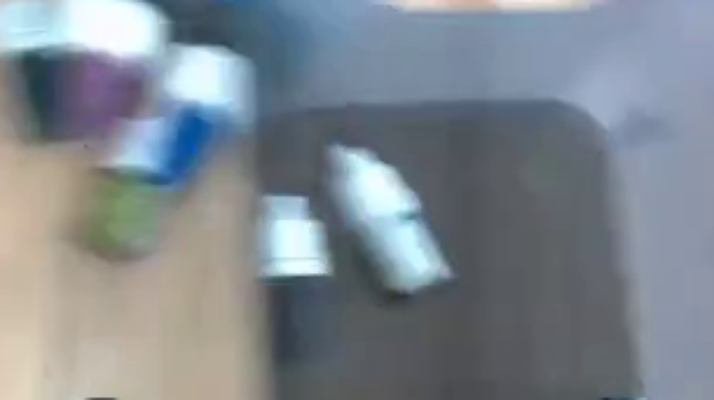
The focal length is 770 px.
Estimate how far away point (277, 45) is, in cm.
21.7
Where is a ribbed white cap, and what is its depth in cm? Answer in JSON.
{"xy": [113, 24], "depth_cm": 21.2}
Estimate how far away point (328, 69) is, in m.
0.234
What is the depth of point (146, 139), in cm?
21.9
